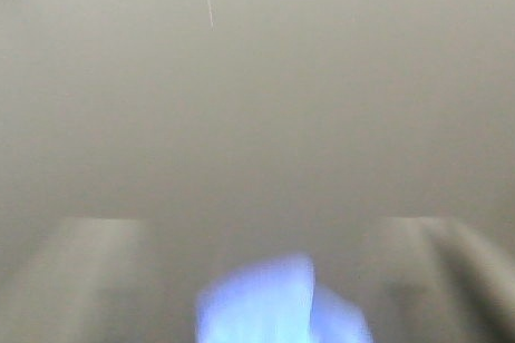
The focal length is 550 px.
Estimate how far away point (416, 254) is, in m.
0.10
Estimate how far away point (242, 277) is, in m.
0.38
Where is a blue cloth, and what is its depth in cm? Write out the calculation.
Location: (278, 335)
Endpoints: (197, 325), (366, 325)
Apparent span = 366 - 197 = 169 px
Physical span ~ 10.8 cm
Depth = focal length * physical span / apparent span = 550 * 10.8 / 169 = 35.1 cm
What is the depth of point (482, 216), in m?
0.41
